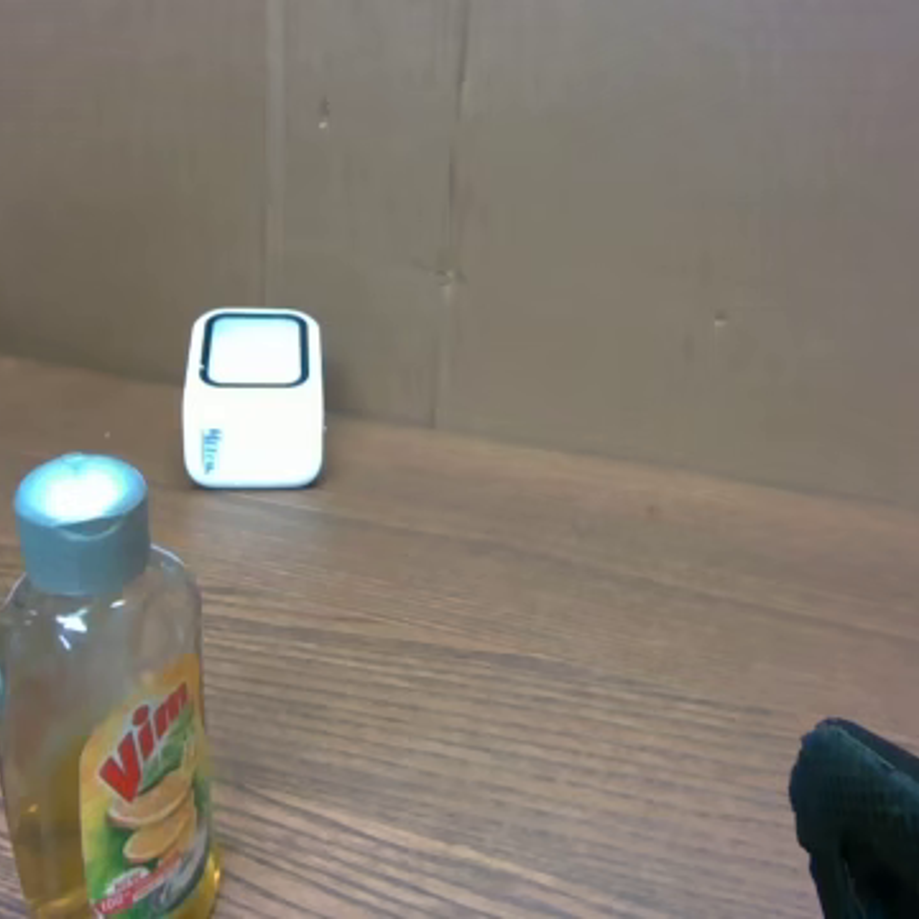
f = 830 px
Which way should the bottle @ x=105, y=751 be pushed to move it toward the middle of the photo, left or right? right
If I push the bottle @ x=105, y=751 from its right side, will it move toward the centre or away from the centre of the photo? away from the centre
